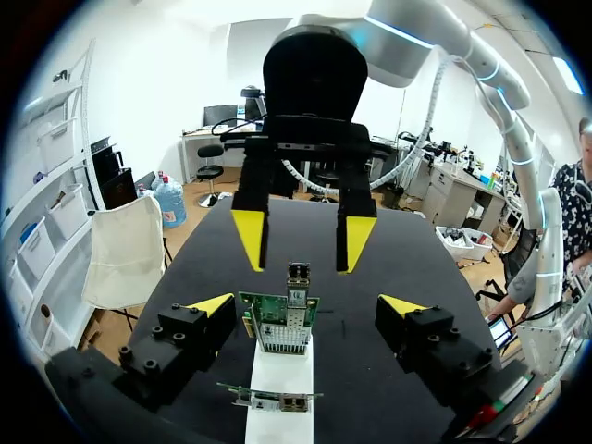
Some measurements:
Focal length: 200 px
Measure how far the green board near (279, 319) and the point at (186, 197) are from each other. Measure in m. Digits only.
2.54
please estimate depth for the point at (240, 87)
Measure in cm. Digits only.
230
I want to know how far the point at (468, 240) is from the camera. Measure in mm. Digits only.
1472
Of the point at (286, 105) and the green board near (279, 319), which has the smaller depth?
point at (286, 105)
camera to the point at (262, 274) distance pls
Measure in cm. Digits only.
35
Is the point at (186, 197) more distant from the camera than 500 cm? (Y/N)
N
